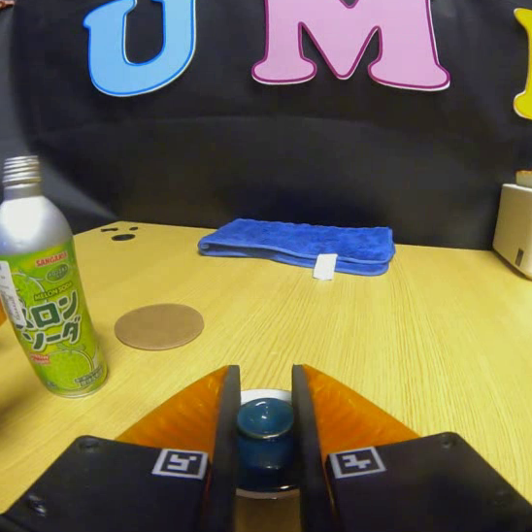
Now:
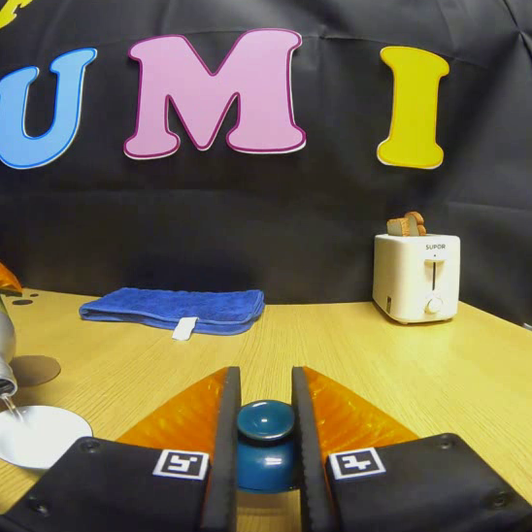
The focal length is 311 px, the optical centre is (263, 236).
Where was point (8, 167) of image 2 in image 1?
[108, 95]
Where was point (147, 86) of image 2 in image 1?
[274, 13]
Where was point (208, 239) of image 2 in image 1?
[342, 173]
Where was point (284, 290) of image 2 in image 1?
[410, 230]
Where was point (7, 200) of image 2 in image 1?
[106, 129]
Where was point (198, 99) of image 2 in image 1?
[335, 29]
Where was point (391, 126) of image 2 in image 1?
[527, 81]
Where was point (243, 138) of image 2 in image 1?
[385, 71]
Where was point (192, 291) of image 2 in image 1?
[316, 225]
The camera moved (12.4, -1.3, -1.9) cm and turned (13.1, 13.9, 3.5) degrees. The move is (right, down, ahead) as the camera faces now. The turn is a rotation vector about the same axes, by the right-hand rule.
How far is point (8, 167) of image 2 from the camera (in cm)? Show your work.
In image 1: (108, 95)
Lens distortion: too large to triangulate
Depth by eye ≈ 59.5 cm
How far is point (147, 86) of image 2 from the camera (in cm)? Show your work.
In image 1: (274, 13)
Lens distortion: too large to triangulate
Depth by eye ≈ 57.3 cm
